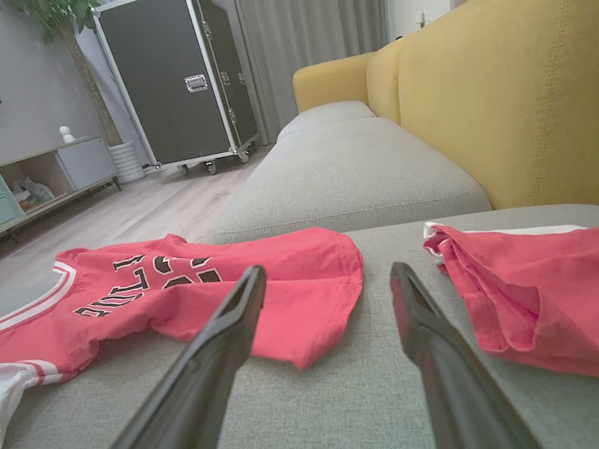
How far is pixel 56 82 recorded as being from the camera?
109.37 inches

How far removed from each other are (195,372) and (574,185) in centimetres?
59.7

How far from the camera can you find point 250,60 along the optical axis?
10.741 feet

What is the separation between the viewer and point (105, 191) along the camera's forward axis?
2989 millimetres

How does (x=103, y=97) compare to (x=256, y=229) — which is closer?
(x=256, y=229)

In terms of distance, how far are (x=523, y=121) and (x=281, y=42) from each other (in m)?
3.211

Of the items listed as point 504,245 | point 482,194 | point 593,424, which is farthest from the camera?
point 482,194

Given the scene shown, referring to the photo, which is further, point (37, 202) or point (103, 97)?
point (103, 97)

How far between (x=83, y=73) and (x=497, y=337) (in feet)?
11.798

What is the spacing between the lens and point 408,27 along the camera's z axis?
7.373ft

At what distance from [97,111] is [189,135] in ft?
3.488

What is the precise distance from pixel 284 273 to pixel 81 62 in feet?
11.343

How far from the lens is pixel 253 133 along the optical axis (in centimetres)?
311.3

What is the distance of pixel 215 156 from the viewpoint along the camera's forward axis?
2.599 m

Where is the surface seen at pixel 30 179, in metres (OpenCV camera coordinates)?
(-1.907, -0.314, 2.296)

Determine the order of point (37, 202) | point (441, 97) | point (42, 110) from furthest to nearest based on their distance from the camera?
point (42, 110) > point (37, 202) > point (441, 97)

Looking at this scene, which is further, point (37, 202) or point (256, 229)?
point (37, 202)

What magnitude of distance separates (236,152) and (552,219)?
8.019 ft

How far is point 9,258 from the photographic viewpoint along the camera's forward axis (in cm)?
182.3

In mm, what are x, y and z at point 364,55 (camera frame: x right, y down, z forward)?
(510, -1329, 2492)

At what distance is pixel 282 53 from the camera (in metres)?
3.223

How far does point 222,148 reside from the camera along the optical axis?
256.4cm

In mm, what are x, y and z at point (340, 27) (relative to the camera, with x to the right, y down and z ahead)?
(398, -1903, 3089)
